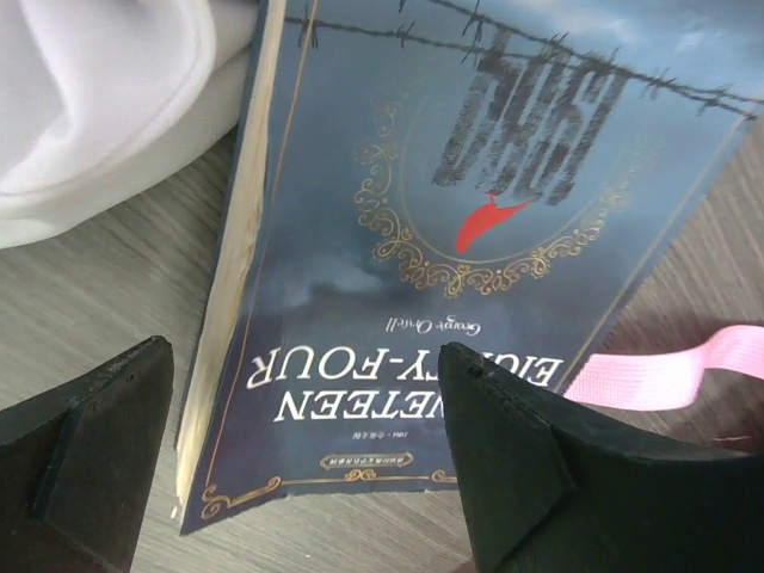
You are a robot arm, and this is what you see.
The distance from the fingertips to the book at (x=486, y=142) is 7.5 centimetres.
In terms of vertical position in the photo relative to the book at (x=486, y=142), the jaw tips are further down.
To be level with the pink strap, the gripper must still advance 3.3 centimetres.
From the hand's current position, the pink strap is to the right.
